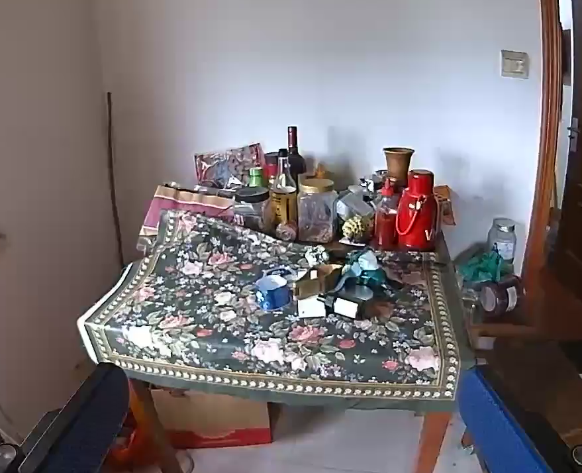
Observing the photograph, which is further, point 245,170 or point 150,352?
point 245,170

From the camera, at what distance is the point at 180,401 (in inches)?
46.36

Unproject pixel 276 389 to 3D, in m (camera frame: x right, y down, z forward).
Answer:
(-0.026, 0.275, 0.699)

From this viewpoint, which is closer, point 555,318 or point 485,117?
point 485,117

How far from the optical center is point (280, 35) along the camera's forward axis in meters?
1.191

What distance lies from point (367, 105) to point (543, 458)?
1258 mm

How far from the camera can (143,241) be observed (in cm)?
106.9

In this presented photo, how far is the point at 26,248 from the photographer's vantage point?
1.070 m

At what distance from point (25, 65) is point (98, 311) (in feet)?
2.715

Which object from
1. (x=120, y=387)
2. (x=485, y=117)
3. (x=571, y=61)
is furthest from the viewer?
(x=571, y=61)

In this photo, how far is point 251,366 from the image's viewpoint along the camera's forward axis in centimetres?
69.0

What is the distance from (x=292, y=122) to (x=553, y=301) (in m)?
1.798

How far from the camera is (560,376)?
86.4 centimetres

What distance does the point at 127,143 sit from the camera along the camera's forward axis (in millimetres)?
1450

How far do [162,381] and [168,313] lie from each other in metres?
0.142

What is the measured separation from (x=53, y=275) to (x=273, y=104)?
3.031 feet

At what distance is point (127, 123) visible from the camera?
141.9 cm

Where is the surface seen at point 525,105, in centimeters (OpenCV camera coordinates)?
(73.4, -42.1, 108.5)

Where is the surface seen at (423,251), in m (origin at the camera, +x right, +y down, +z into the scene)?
(0.324, 0.035, 0.963)

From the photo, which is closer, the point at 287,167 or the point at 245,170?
the point at 287,167

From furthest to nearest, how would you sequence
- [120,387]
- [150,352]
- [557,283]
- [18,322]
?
[557,283] → [18,322] → [150,352] → [120,387]

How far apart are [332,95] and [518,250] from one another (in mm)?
829

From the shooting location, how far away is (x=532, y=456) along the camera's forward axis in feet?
0.216
